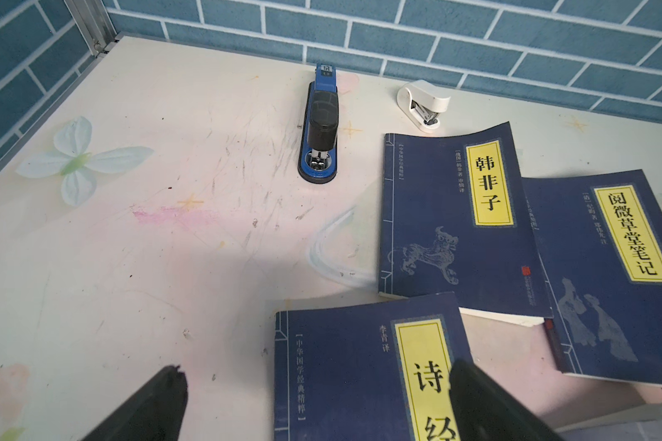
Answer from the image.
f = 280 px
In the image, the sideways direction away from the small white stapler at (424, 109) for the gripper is left.
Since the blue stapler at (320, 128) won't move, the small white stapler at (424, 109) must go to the left in the image to meet it.
